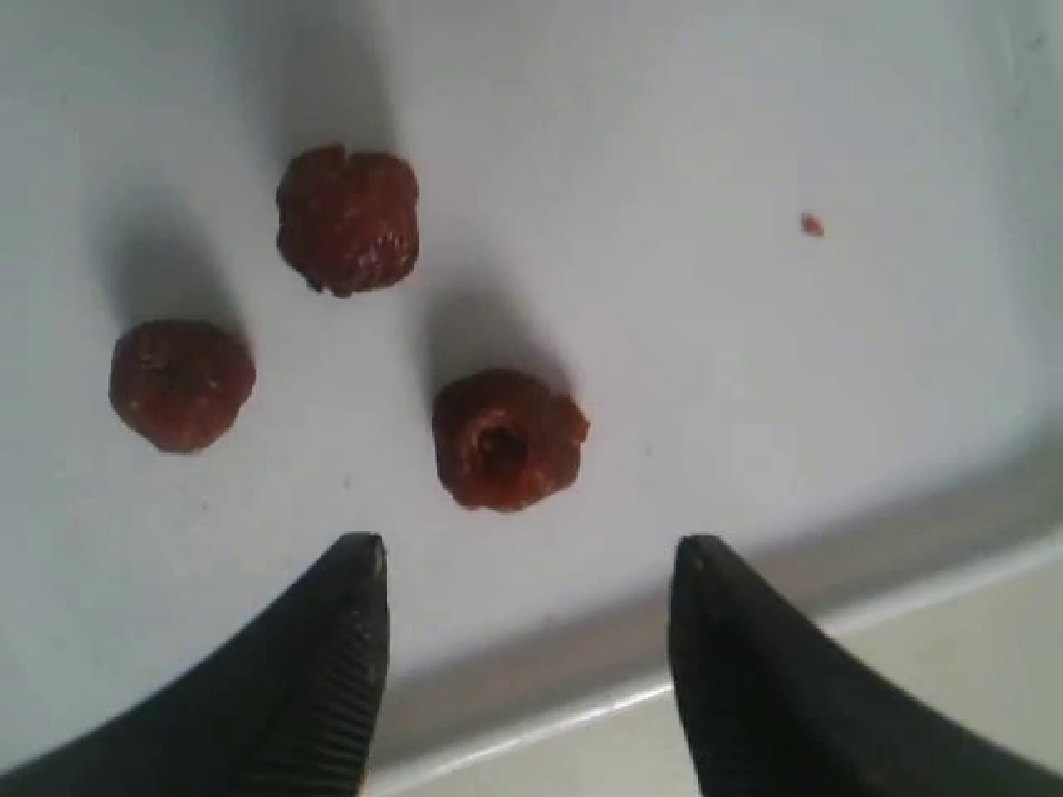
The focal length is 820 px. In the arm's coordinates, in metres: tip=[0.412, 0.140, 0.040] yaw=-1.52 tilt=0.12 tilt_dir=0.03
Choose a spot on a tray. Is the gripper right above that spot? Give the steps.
Tray: pixel (836, 402)
Spot straight below the gripper: (522, 485)
Error right in the image: about 0.066 m
Error up in the image: about 0.012 m
Image right, in the arm's axes = (cos(yaw), sin(yaw)) = (cos(-1.52), sin(-1.52)) = (0.051, -0.999)
Image up, in the arm's axes = (-sin(yaw), cos(yaw)) = (0.999, 0.051)
Move = error right * image right + error up * image up = 0.066 * (0.051, -0.999) + 0.012 * (0.999, 0.051) = (0.015, -0.065) m
Target = tip + move = (0.412, 0.140) + (0.015, -0.065) = (0.427, 0.075) m
Distance to move = sqrt(0.015^2 + (-0.065)^2) = 0.067 m
Lined up (within 0.02 m)? 0.067 >= 0.02, so no
